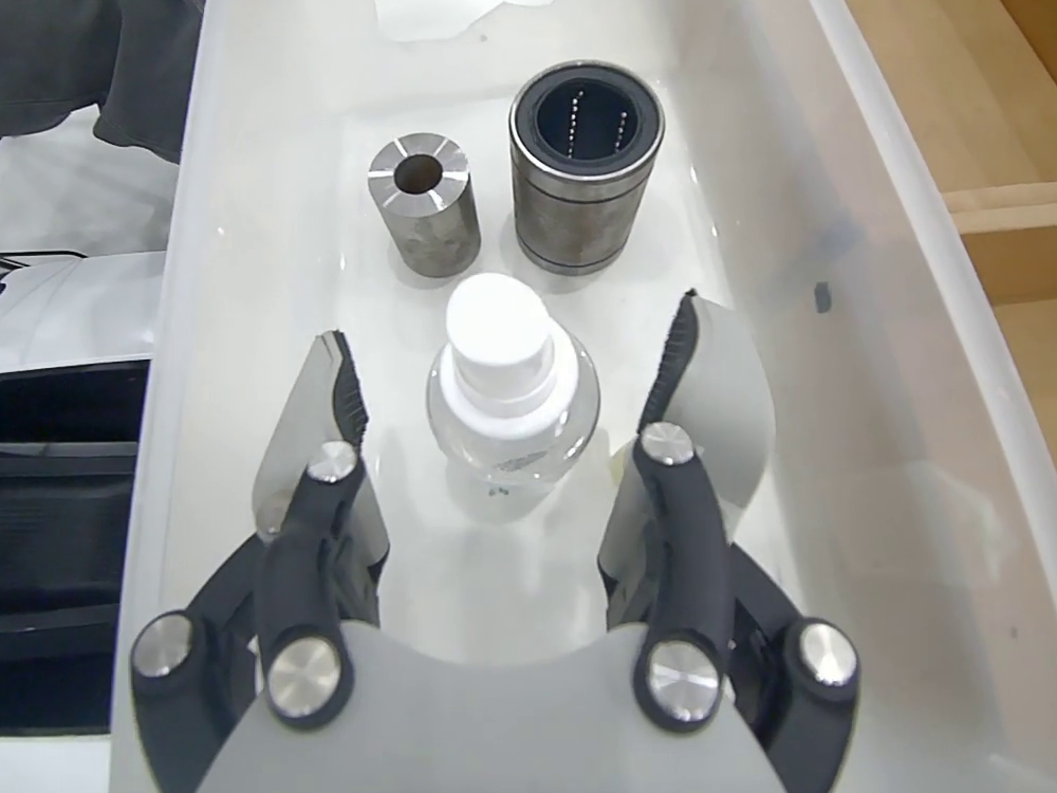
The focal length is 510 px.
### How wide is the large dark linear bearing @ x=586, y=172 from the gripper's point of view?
~1.8 inches.

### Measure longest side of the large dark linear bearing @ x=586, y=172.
~3.1 inches.

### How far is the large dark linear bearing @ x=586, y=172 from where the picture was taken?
~6.2 inches.

